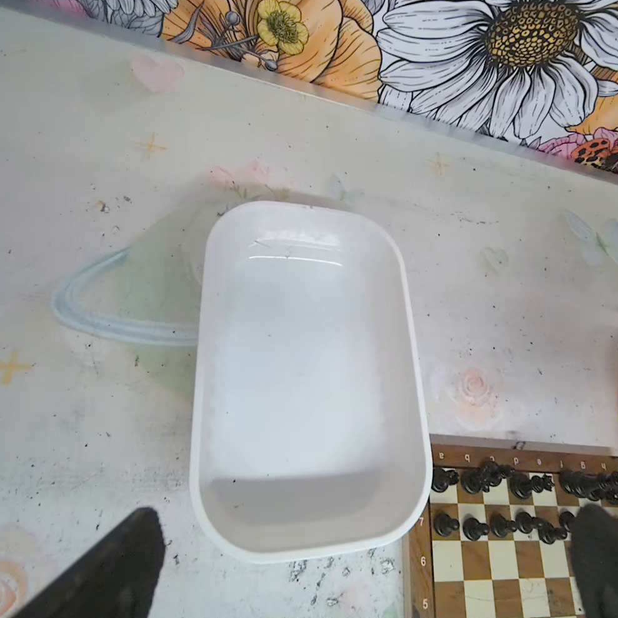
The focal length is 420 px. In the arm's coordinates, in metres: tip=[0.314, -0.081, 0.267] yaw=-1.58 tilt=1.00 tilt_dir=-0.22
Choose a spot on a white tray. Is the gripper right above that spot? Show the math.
White tray: pixel (312, 445)
Going straight down, the gripper lands at: (261, 541)
Offset right in the picture ≈ 0.038 m
Offset up in the picture ≈ 0.063 m
Picture right, in the arm's axes = (cos(yaw), sin(yaw)) = (cos(-1.58), sin(-1.58)) = (-0.009, -1.000)
Picture up, in the arm's axes = (-sin(yaw), cos(yaw)) = (1.000, -0.009)
Move = offset right × picture right + offset up × picture up = 0.038 × (-0.009, -1.000) + 0.063 × (1.000, -0.009) = (0.063, -0.039) m
New position = tip + move = (0.314, -0.081) + (0.063, -0.039) = (0.377, -0.120) m
Length of the move = √(0.063² + (-0.039)²) = 0.074 m
Lined up (within 0.02 m)? 0.074 ≥ 0.02, so no
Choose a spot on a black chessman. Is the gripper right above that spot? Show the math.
Black chessman: pixel (445, 523)
Going straight down, the gripper lands at: (261, 541)
Offset right in the picture ≈ 0.145 m
Offset up in the picture ≈ 0.010 m
Picture right, in the arm's axes = (cos(yaw), sin(yaw)) = (cos(-1.58), sin(-1.58)) = (-0.009, -1.000)
Picture up, in the arm's axes = (-sin(yaw), cos(yaw)) = (1.000, -0.009)
Move = offset right × picture right + offset up × picture up = 0.145 × (-0.009, -1.000) + 0.010 × (1.000, -0.009) = (0.009, -0.145) m
New position = tip + move = (0.314, -0.081) + (0.009, -0.145) = (0.323, -0.226) m
Length of the move = √(0.009² + (-0.145)²) = 0.145 m
Lined up (within 0.02 m)? 0.145 ≥ 0.02, so no
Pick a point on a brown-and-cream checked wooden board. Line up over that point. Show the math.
Brown-and-cream checked wooden board: pixel (495, 615)
Going straight down, the gripper lands at: (261, 541)
Offset right in the picture ≈ 0.187 m
Offset up in the picture ≈ -0.048 m
Picture right, in the arm's axes = (cos(yaw), sin(yaw)) = (cos(-1.58), sin(-1.58)) = (-0.009, -1.000)
Picture up, in the arm's axes = (-sin(yaw), cos(yaw)) = (1.000, -0.009)
Move = offset right × picture right + offset up × picture up = 0.187 × (-0.009, -1.000) + (-0.048) × (1.000, -0.009) = (-0.050, -0.187) m
New position = tip + move = (0.314, -0.081) + (-0.050, -0.187) = (0.264, -0.268) m
Length of the move = √((-0.050)² + (-0.187)²) = 0.194 m
Lined up already (within 0.02 m)? 0.194 ≥ 0.02, so no
